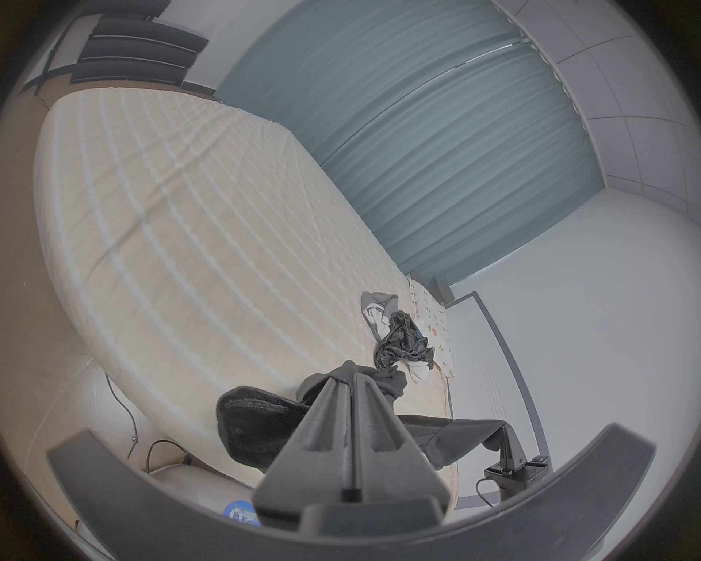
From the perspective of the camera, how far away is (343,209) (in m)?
1.152

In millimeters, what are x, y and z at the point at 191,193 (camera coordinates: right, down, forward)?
(-366, -202, 337)

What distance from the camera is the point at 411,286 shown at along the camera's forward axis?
146.3 cm

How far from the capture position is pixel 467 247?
1634 millimetres

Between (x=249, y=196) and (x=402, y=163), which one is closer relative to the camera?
(x=249, y=196)

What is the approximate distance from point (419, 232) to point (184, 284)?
1746 mm

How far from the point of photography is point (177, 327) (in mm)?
223

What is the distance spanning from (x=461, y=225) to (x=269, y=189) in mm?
1622

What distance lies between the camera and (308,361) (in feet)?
1.310

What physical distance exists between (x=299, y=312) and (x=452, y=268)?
1.809 meters

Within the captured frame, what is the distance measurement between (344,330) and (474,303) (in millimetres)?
1338

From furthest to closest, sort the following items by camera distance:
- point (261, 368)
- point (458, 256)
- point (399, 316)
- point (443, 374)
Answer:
point (458, 256) → point (443, 374) → point (399, 316) → point (261, 368)

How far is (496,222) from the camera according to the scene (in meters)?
1.439

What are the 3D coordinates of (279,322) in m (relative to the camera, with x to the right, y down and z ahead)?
(-0.151, 0.092, 0.393)

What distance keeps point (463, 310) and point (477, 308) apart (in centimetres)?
11.9

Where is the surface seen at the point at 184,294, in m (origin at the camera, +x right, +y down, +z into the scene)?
(-0.274, 0.025, 0.255)

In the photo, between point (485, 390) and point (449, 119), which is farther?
point (449, 119)

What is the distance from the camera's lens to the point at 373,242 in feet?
4.321

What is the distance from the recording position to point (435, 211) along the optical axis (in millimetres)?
1541

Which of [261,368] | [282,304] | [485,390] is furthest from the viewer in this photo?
[485,390]

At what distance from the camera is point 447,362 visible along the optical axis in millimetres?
1065

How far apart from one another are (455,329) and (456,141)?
152.2 centimetres

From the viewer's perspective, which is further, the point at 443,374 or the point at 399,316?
the point at 443,374
